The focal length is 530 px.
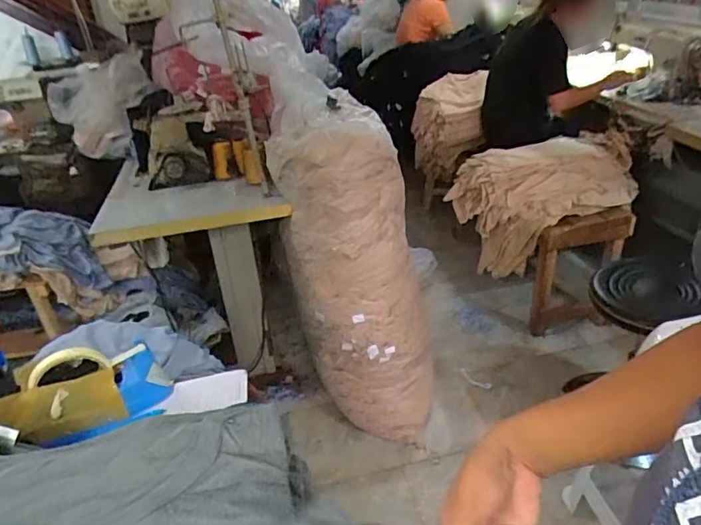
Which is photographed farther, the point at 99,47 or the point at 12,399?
the point at 99,47

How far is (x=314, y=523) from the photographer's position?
40.2 cm

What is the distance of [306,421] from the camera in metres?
1.733

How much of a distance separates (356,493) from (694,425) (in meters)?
1.403

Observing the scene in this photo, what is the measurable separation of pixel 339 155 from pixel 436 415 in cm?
93.7

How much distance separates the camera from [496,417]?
71.59 inches

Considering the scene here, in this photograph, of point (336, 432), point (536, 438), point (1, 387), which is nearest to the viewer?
point (536, 438)

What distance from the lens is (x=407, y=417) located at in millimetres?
1689

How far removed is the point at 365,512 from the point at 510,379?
756 millimetres

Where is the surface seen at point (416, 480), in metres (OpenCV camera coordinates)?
(0.193, 0.642, 1.555)

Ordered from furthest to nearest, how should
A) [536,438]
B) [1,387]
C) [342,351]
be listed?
[342,351] > [1,387] > [536,438]

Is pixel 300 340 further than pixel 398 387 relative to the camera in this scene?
Yes

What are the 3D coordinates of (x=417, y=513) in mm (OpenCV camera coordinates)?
(184, 690, 1450)

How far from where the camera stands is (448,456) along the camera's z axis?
162.9 cm

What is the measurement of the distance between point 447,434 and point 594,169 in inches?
40.04

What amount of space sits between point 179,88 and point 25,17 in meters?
1.110

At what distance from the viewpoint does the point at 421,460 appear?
1630 mm

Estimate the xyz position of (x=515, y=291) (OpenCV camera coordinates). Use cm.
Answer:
(67.2, 11.8, 214.5)

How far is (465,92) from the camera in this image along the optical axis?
2173 mm

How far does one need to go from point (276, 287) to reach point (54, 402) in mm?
1410

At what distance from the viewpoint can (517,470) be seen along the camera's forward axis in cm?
40.8

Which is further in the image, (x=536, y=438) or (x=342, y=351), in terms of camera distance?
(x=342, y=351)

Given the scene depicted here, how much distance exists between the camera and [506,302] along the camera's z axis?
211.3cm
